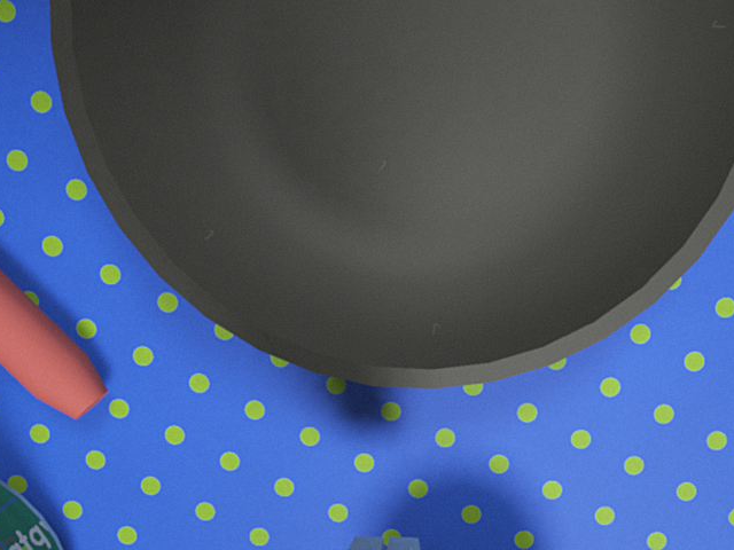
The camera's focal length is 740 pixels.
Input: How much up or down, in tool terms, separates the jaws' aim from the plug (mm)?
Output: 30 millimetres up
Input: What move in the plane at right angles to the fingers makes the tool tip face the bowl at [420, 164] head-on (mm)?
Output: 5 millimetres to the right; 58 millimetres up
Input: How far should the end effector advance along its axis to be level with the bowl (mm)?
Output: 17 millimetres
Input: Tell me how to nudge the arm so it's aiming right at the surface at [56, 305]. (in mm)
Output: 58 millimetres to the left; 33 millimetres up
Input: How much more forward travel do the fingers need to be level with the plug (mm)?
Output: 11 millimetres
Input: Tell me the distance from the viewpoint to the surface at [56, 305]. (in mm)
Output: 128 millimetres
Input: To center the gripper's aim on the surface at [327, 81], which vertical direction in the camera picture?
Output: up
